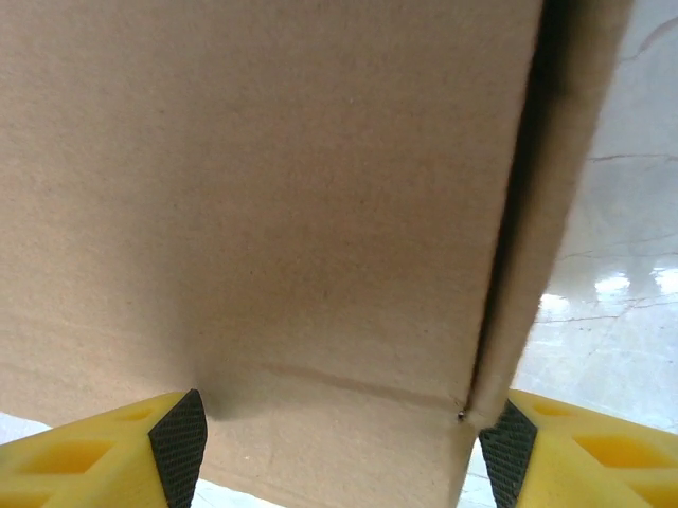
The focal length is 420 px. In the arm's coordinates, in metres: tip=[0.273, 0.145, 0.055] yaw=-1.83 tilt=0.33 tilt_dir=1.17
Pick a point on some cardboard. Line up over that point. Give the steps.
Cardboard: pixel (255, 189)
Going straight down, the gripper lands at: (340, 412)
Offset right in the picture ≈ -0.011 m
Offset up in the picture ≈ 0.052 m
Picture right, in the arm's axes = (cos(yaw), sin(yaw)) = (cos(-1.83), sin(-1.83)) = (-0.256, -0.967)
Picture up, in the arm's axes = (-sin(yaw), cos(yaw)) = (0.967, -0.256)
Move = offset right × picture right + offset up × picture up = -0.011 × (-0.256, -0.967) + 0.052 × (0.967, -0.256) = (0.053, -0.003) m
Target = tip + move = (0.273, 0.145) + (0.053, -0.003) = (0.326, 0.142) m
Length of the move = √(0.053² + (-0.003)²) = 0.053 m
Lined up before the move (within 0.02 m)? 0.053 ≥ 0.02, so no
